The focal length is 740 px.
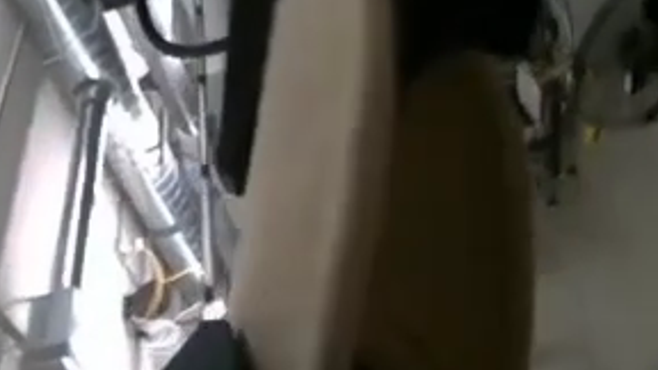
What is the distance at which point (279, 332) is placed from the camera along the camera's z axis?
85mm

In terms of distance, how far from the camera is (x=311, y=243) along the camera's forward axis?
0.08m

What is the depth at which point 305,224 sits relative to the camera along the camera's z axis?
8.5 cm

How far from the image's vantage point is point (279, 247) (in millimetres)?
89

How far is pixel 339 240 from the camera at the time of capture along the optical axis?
79 millimetres
